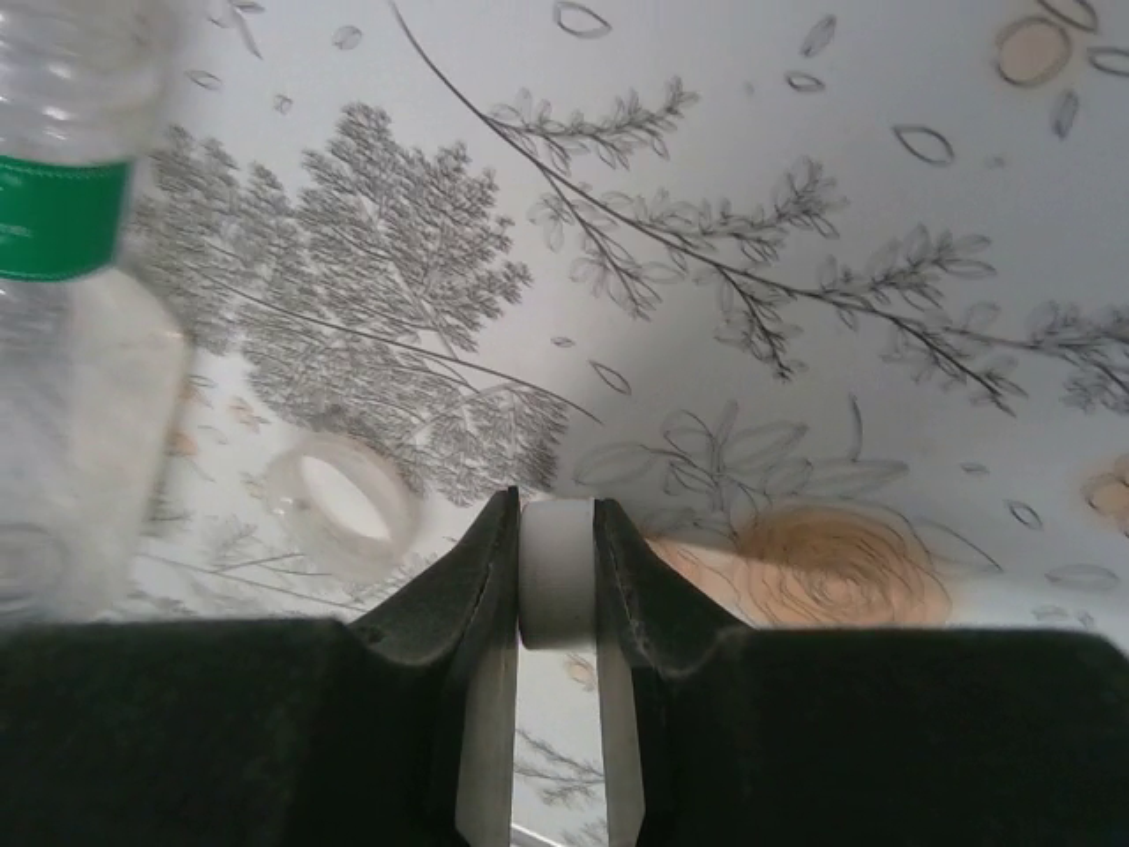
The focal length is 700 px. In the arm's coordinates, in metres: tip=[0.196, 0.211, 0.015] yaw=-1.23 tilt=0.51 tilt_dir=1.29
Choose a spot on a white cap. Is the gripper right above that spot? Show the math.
White cap: pixel (556, 576)
Going straight down, the gripper lands at: (568, 497)
Error right in the image ≈ 0.009 m
Error up in the image ≈ 0.001 m
Image right, in the arm's axes = (cos(yaw), sin(yaw)) = (cos(-1.23), sin(-1.23)) = (0.334, -0.942)
Image up, in the arm's axes = (-sin(yaw), cos(yaw)) = (0.942, 0.334)
Move = error right * image right + error up * image up = 0.009 * (0.334, -0.942) + 0.001 * (0.942, 0.334) = (0.004, -0.008) m
Goal = tip + move = (0.196, 0.211) + (0.004, -0.008) = (0.200, 0.203) m
Length of the move = sqrt(0.004^2 + (-0.008)^2) = 0.009 m
Lined up (within 0.02 m)? 0.009 < 0.02, so yes
